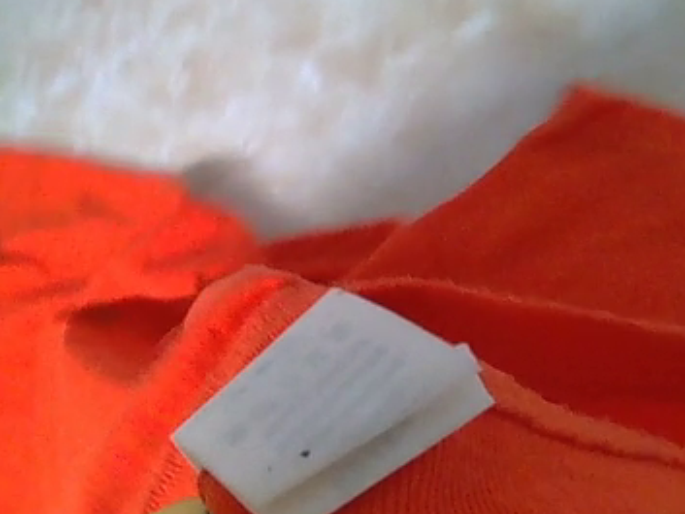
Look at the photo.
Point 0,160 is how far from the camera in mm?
The camera is 448 mm from point 0,160.
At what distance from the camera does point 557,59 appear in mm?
313 mm or so.
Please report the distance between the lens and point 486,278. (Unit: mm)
275 mm, roughly.
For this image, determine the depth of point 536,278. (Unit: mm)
The depth is 271 mm.
